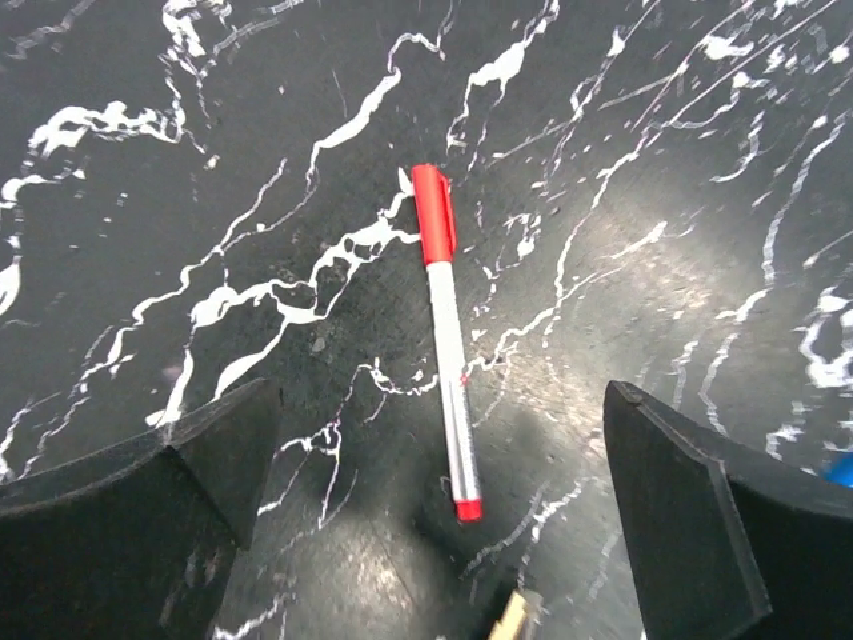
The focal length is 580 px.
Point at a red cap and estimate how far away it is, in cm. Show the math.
Pixel: (432, 186)
Opposite edges: (428, 165), (441, 260)
Size in pixels = √((441 − 428)² + (260 − 165)²) = 96 px
Actual size ≈ 3.9 cm
Distance from the camera = focal length × actual size / size in pixels = 580 × 3.9 / 96 = 23.6 cm
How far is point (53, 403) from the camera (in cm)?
22.8
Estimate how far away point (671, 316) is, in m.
0.239
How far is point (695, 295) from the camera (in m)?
0.241
